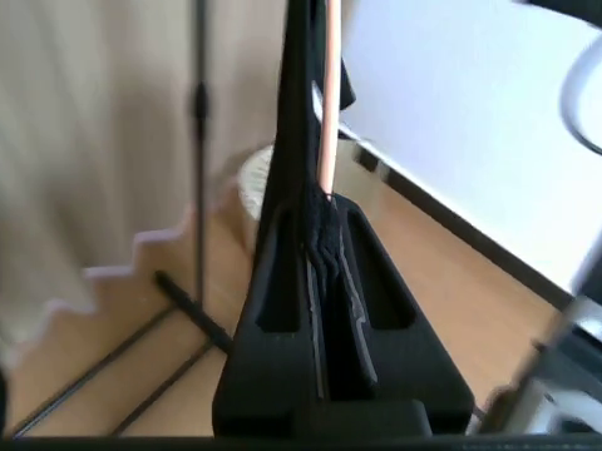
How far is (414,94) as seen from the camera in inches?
56.39

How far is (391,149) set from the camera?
1.635 m

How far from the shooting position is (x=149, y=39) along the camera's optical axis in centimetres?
76.8

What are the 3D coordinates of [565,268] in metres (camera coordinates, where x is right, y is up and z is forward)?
(0.934, -0.153, 1.447)

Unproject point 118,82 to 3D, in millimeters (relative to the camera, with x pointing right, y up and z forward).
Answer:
(-361, 285, 790)

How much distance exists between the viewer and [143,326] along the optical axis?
1.198 meters

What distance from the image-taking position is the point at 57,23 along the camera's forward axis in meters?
0.618

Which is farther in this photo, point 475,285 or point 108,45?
point 475,285

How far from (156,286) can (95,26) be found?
822 mm

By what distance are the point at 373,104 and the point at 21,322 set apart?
1.348 metres

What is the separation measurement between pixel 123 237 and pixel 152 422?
0.515 metres

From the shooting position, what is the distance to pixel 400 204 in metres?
1.738

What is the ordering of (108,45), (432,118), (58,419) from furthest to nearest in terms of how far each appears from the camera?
1. (432,118)
2. (58,419)
3. (108,45)

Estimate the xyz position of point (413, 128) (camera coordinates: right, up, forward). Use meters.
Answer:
(0.418, 0.362, 1.517)

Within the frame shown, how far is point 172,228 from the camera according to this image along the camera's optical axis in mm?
1349

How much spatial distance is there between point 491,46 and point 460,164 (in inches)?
16.45

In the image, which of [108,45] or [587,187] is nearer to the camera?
[108,45]

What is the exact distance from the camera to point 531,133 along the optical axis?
4.132ft

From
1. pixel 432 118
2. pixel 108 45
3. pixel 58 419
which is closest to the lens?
pixel 108 45

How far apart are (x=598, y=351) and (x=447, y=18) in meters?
1.062

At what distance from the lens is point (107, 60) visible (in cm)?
73.6

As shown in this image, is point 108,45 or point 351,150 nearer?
point 108,45

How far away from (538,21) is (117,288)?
1.425 metres
